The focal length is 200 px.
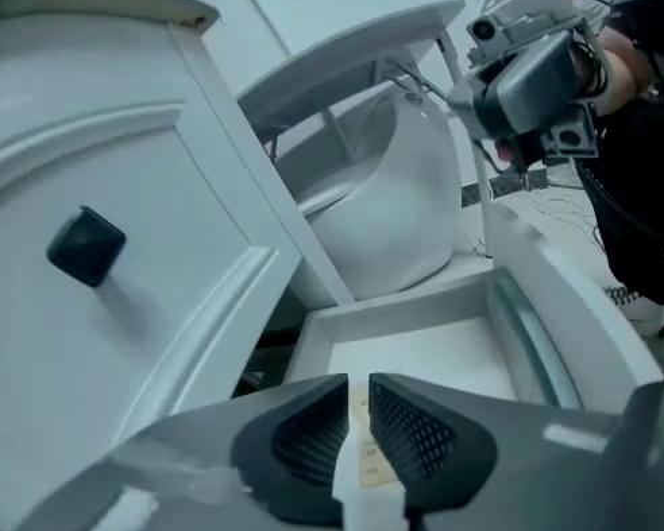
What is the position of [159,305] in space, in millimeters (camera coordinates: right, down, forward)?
(-93, 21, 93)

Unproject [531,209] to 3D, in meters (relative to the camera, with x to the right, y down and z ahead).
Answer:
(0.836, -0.244, 0.623)

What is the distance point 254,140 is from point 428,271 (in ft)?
2.120

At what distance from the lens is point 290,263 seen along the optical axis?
206 mm

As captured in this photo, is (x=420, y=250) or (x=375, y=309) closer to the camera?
(x=375, y=309)

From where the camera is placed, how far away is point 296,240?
0.745 ft

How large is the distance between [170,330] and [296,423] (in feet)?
0.276

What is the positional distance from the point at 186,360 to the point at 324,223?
1.616ft

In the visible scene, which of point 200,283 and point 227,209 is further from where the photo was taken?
point 227,209

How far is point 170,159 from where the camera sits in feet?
0.371

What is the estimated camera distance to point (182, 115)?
0.123 metres

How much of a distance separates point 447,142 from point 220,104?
568 millimetres

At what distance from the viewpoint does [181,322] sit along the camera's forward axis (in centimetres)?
10.1

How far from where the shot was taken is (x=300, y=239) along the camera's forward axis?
0.233m

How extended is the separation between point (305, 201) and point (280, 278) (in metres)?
0.437

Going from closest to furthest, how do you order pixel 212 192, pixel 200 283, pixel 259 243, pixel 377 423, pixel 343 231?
pixel 377 423 → pixel 200 283 → pixel 212 192 → pixel 259 243 → pixel 343 231

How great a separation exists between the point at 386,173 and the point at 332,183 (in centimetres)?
15.9

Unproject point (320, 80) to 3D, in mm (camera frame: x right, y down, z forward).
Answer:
(-36, -456, 401)

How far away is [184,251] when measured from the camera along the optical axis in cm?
11.4

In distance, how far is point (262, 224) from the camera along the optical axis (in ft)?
0.609

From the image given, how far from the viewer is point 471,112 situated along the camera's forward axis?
7.5 cm

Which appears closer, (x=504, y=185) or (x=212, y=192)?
(x=212, y=192)

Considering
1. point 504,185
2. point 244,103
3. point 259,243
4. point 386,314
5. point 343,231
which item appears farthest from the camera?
point 504,185
